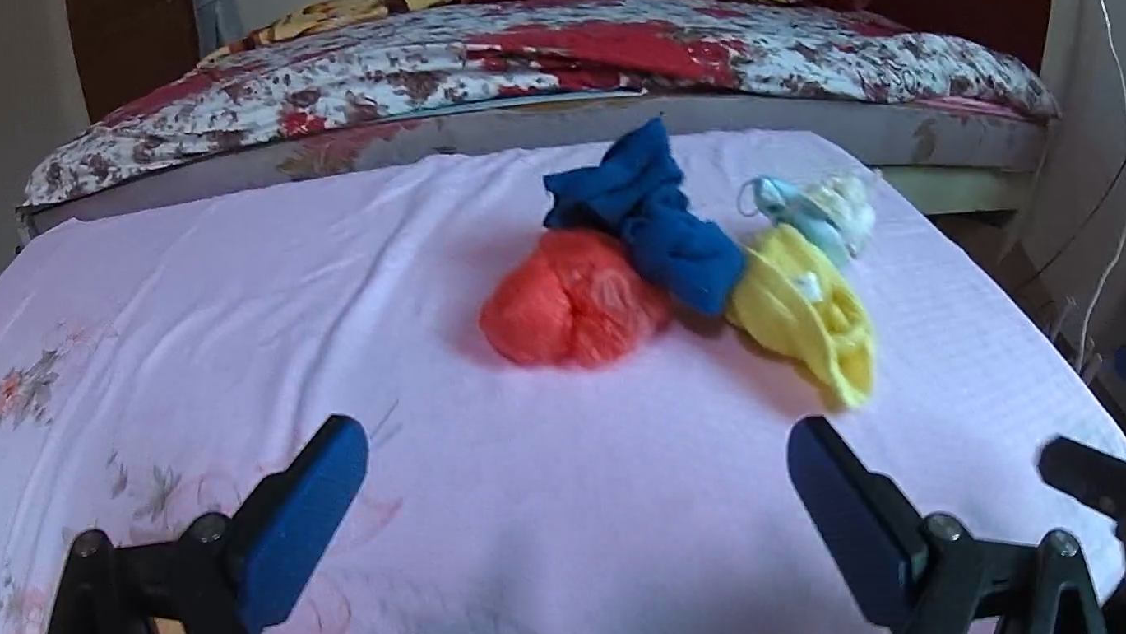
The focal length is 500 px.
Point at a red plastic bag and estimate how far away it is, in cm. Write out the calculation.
Location: (570, 303)
Endpoints: (513, 362), (629, 258)
Span in the image = √((629 - 513)² + (362 - 258)²) = 156 px
Real span ≈ 8.2 cm
Distance = focal length · real span / span in the image = 500 · 8.2 / 156 = 26.3 cm
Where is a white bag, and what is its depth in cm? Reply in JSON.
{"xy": [845, 199], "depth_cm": 28.6}
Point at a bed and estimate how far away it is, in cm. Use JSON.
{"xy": [587, 69], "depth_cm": 54.5}
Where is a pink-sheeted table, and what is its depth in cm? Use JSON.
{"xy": [258, 291], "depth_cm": 32.9}
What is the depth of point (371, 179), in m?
0.47
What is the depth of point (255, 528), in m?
0.07
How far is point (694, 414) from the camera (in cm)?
23.6
